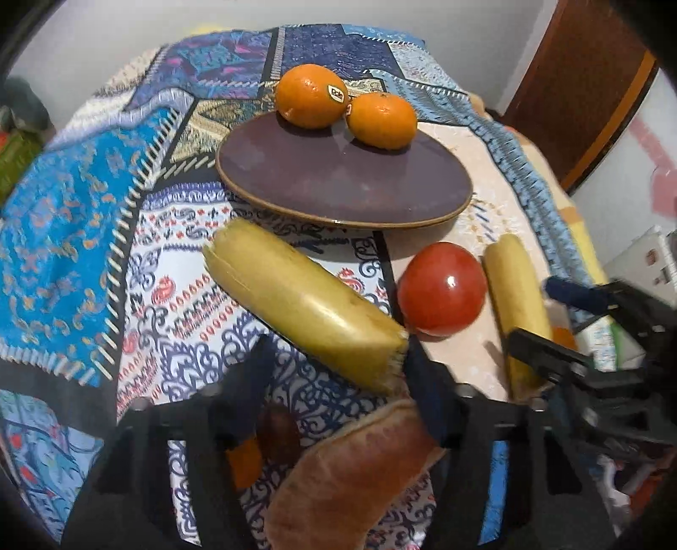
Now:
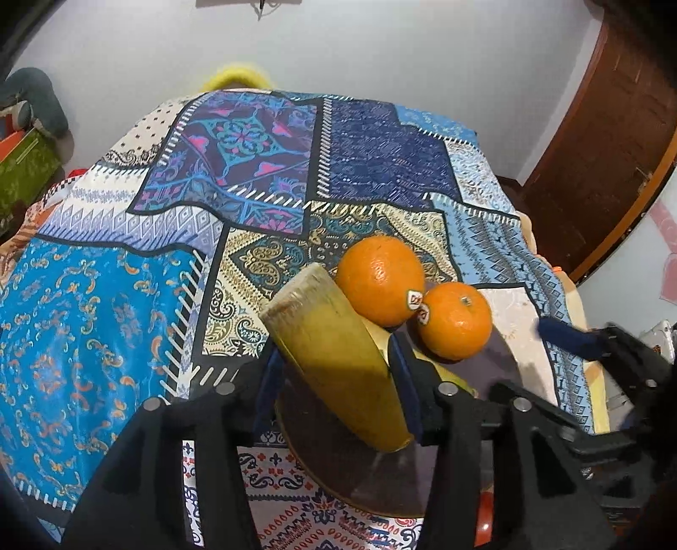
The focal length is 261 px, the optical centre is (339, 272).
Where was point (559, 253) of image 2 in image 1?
hidden
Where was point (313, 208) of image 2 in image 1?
[266, 85]
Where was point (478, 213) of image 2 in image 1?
[421, 86]
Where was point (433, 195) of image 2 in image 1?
[372, 70]
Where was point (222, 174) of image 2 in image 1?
[194, 75]
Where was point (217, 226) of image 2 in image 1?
[189, 98]
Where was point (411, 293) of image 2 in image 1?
[330, 87]
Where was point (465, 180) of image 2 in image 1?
[408, 66]
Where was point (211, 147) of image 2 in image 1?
[185, 63]
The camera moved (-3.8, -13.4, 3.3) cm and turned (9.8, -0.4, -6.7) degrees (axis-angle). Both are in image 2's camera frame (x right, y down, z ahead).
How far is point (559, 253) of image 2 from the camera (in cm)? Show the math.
In image 1: hidden, so can't triangulate
Depth: about 137.3 cm
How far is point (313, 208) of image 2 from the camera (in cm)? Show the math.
In image 1: (266, 85)
Lens distortion: too large to triangulate
Depth: about 26.4 cm
